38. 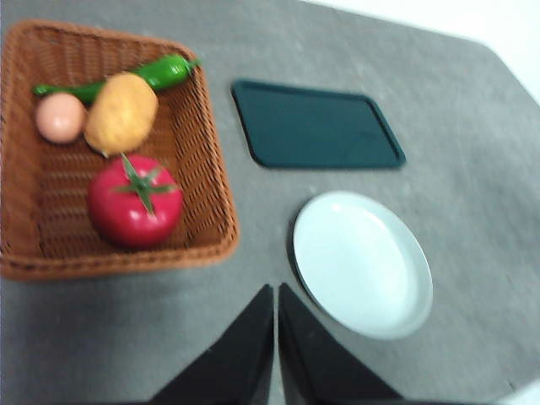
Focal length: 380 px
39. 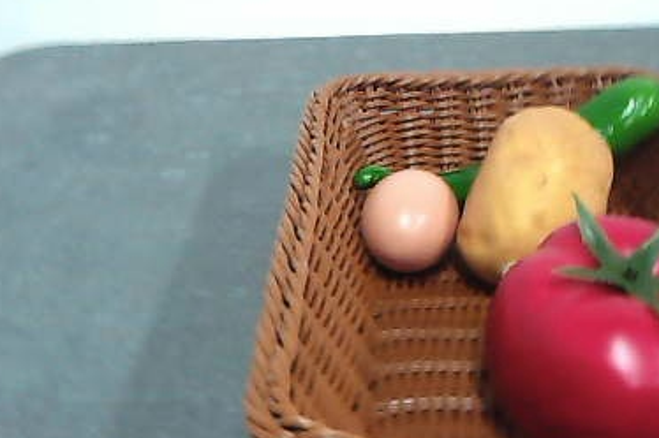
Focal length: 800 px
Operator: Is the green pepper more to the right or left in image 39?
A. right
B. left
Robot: A.
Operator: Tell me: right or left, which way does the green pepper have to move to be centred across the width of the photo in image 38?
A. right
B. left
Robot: A.
